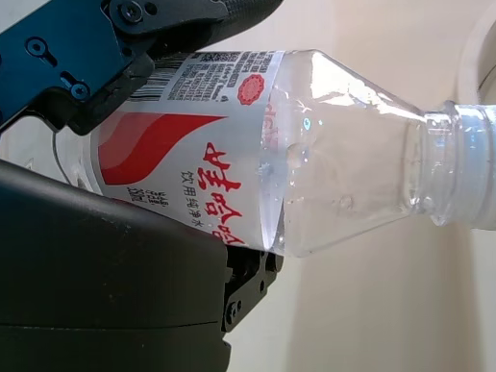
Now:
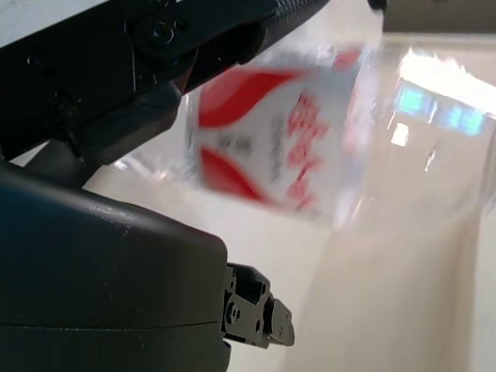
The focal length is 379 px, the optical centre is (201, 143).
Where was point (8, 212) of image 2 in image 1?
on the gripper
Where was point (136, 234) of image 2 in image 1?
on the gripper
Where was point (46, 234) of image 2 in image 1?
on the gripper
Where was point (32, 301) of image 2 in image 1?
on the gripper
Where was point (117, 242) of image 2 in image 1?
on the gripper
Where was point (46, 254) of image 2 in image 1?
on the gripper
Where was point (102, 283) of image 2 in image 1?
on the gripper
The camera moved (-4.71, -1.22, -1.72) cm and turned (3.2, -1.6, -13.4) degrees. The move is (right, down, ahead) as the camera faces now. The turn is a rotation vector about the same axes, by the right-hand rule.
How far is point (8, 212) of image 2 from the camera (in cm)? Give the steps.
Same point in image 1: it moves with the camera, so can't triangulate
Estimated depth ≈ 5.3 cm
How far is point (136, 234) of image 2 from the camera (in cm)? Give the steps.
Same point in image 1: it moves with the camera, so can't triangulate
Estimated depth ≈ 6.8 cm
